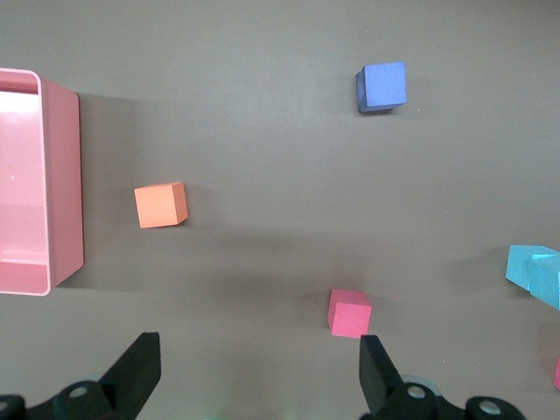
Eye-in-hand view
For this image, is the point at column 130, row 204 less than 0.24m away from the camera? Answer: no
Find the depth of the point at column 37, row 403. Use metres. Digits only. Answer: 0.647
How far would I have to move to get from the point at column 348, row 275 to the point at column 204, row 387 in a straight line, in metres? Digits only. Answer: 0.348
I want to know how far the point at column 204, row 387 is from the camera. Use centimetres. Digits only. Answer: 64.1
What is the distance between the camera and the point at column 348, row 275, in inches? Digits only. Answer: 23.7
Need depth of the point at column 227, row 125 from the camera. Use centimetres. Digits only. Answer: 56.0
